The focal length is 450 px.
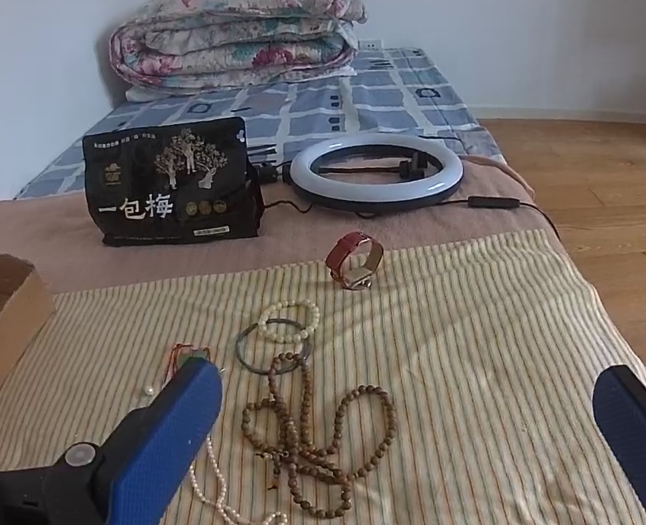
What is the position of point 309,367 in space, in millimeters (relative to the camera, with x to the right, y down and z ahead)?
(-14, 91, 385)

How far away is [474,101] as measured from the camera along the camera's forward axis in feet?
5.524

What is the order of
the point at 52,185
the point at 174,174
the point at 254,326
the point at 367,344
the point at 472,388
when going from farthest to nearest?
the point at 52,185
the point at 174,174
the point at 254,326
the point at 367,344
the point at 472,388

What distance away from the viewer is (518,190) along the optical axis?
60.9cm

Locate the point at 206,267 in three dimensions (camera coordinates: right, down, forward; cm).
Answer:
(-13.9, 0.7, 52.4)

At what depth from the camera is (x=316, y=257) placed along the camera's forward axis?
51.7cm

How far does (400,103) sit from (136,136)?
67.4cm

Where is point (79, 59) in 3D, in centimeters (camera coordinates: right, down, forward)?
(-70.3, -53.3, 102.4)

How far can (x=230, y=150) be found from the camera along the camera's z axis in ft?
1.700

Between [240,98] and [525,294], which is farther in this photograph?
[240,98]

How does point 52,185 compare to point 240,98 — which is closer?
point 52,185

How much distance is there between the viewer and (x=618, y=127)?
1597mm

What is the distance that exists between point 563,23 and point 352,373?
1.756 metres

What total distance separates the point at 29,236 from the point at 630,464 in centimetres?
78.2

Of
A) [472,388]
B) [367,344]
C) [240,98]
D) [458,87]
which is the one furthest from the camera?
[458,87]

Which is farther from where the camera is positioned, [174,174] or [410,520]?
[174,174]

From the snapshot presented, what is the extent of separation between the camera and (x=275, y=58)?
1.159 meters

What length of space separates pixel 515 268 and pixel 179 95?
3.611ft

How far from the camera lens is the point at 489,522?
253 mm

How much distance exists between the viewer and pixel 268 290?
47.1 cm

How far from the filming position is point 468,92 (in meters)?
1.658

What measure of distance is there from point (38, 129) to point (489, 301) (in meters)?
1.036

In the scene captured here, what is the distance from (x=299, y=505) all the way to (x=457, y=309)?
236 mm
